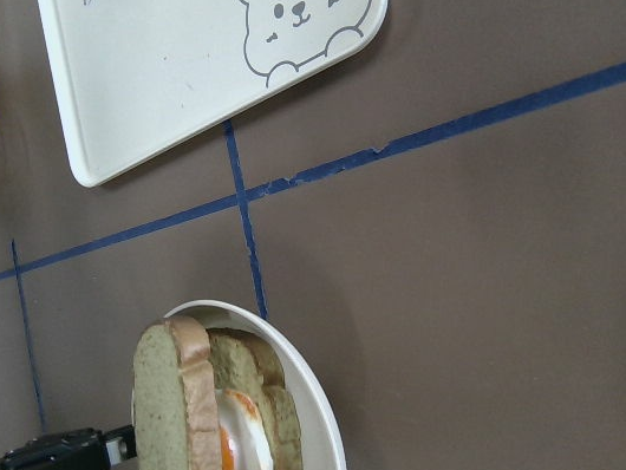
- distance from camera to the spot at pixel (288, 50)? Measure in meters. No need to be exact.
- 0.41 m or so.
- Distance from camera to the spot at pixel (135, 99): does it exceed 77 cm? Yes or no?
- no
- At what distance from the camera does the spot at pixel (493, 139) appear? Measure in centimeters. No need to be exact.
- Somewhere near 33 cm.
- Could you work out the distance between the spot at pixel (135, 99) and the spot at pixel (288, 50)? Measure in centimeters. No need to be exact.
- Straight line: 19 cm.
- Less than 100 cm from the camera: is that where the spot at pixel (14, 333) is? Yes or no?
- yes
